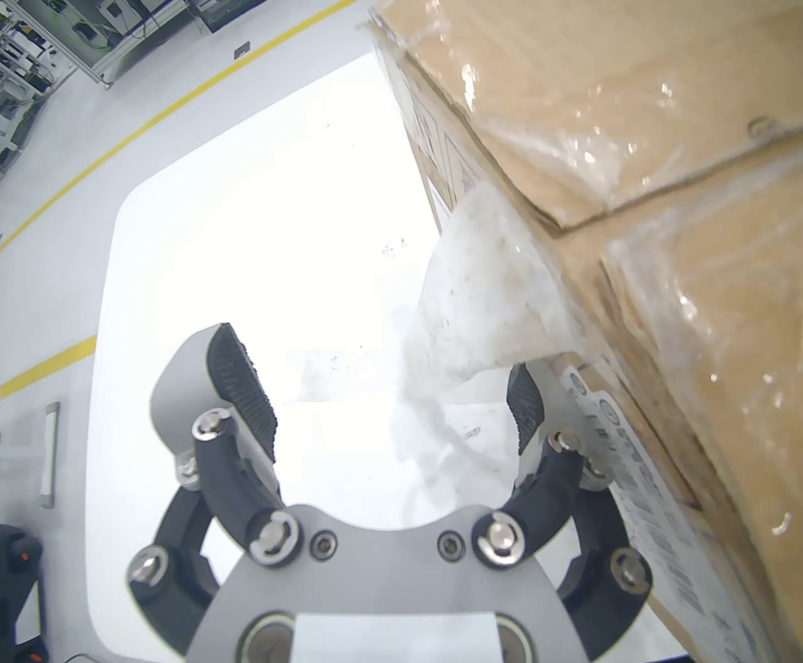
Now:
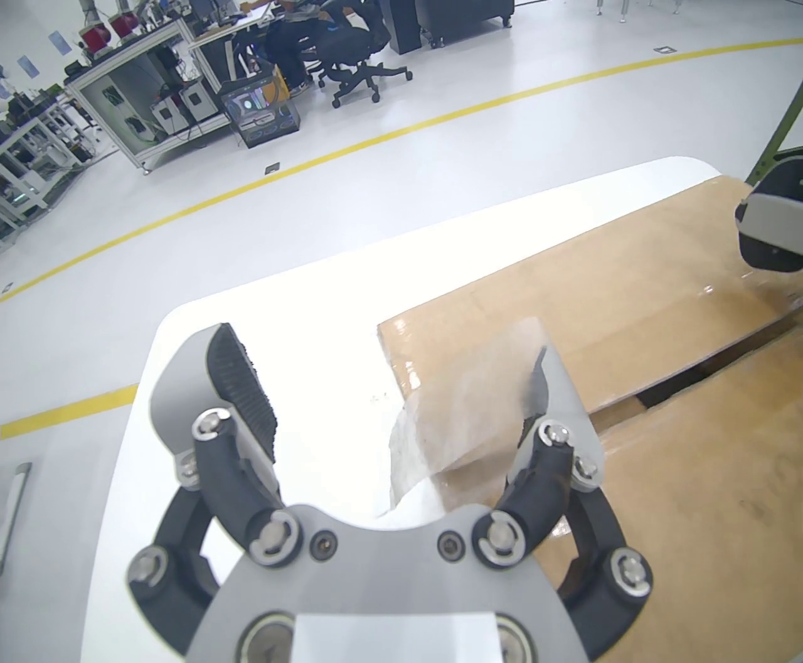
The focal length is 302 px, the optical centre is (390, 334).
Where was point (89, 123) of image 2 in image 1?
[41, 48]
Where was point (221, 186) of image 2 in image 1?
[188, 83]
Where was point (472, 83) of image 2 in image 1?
out of view
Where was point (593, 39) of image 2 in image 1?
out of view
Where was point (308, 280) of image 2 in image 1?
[285, 121]
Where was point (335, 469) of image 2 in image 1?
[344, 343]
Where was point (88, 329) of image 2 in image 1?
[83, 266]
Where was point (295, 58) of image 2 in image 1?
out of view
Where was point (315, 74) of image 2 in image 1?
out of view
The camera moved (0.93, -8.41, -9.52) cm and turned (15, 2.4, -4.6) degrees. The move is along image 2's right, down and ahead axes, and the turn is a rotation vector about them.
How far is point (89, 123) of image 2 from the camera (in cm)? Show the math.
In image 1: (41, 48)
Lens distortion: too large to triangulate
Depth ≈ 384.1 cm
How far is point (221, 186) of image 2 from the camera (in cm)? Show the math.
In image 1: (188, 83)
Lens distortion: too large to triangulate
Depth ≈ 213.3 cm
